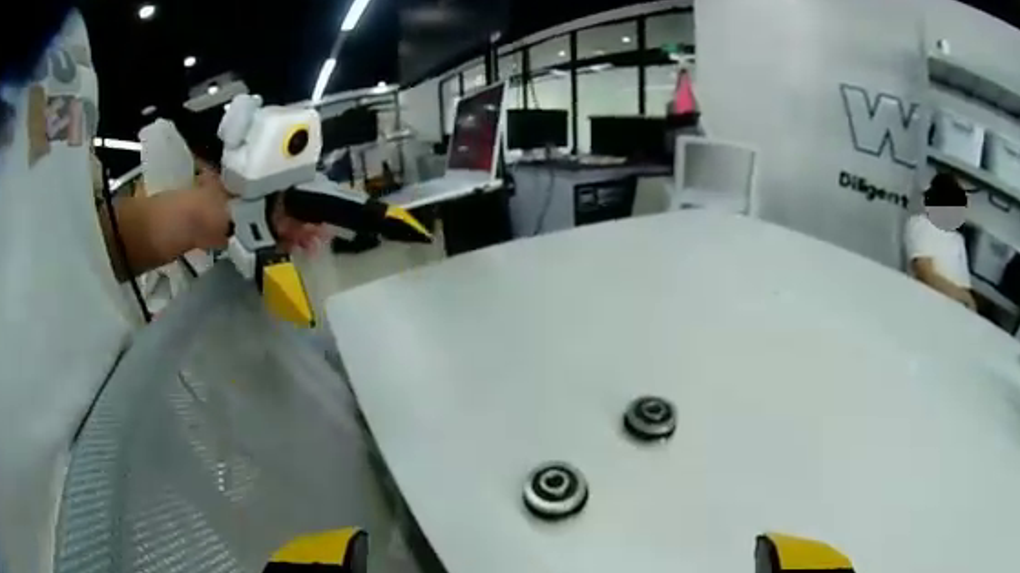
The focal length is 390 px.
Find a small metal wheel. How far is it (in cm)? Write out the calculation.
Position in the image: (553, 489)
Opposite edges: (524, 490), (588, 490)
Size in the image = 588 - 524 = 64 px
Real size: about 4.1 cm
Depth = focal length * real size / size in the image = 390 * 4.1 / 64 = 25.0 cm
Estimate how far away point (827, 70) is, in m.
1.461
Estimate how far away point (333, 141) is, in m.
2.660
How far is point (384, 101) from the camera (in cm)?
377.0
